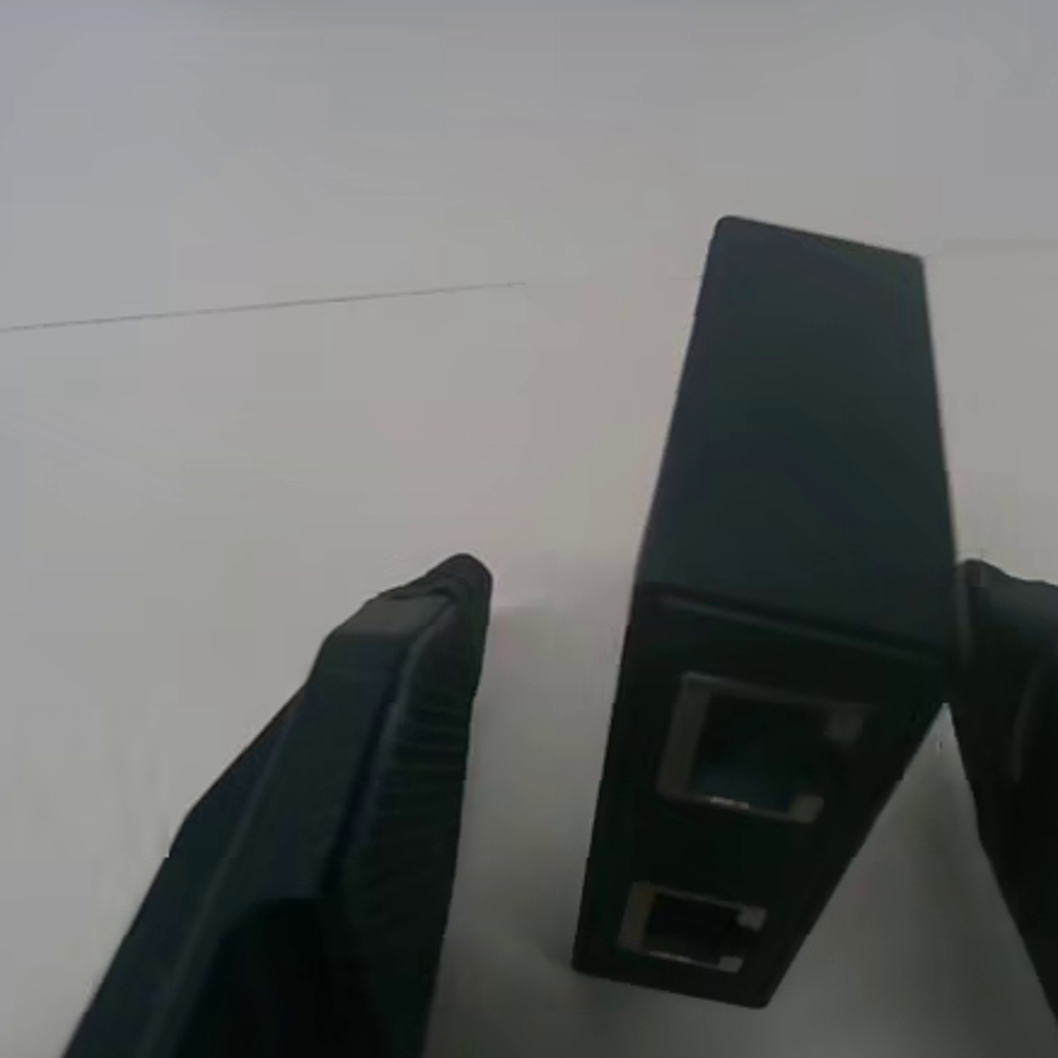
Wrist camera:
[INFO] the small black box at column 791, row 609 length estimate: 7.2 centimetres
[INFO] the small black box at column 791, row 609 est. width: 2.1 centimetres
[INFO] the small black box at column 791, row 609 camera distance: 6.1 centimetres
